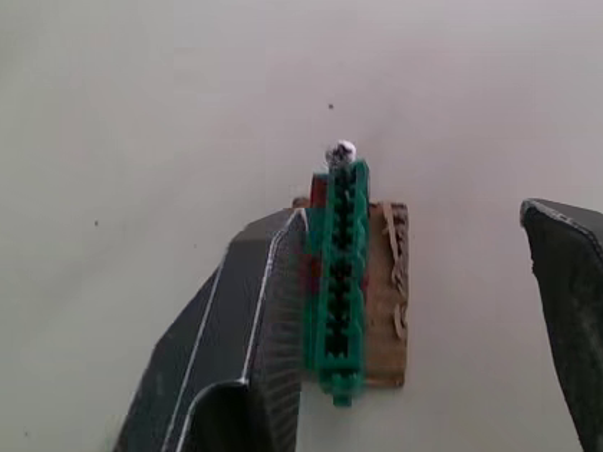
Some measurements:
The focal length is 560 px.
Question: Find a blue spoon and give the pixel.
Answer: blue spoon not visible

